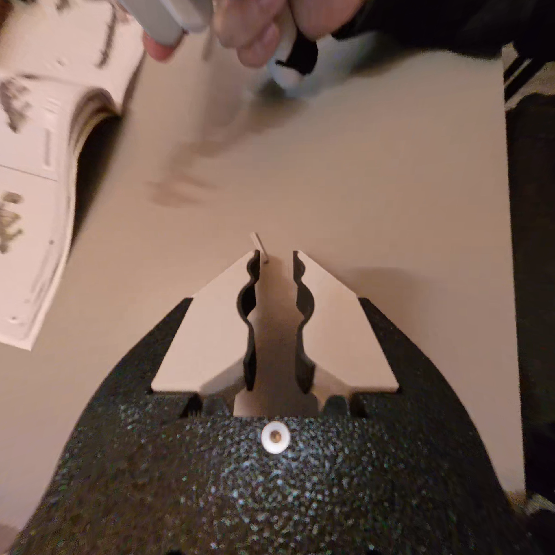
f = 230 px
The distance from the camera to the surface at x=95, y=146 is 7.3 inches.
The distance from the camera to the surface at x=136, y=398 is 2.4 inches.
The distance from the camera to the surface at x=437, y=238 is 6.4 inches.
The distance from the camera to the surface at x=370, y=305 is 3.7 inches.
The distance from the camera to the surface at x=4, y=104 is 6.2 inches.
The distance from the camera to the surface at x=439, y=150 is 6.9 inches.
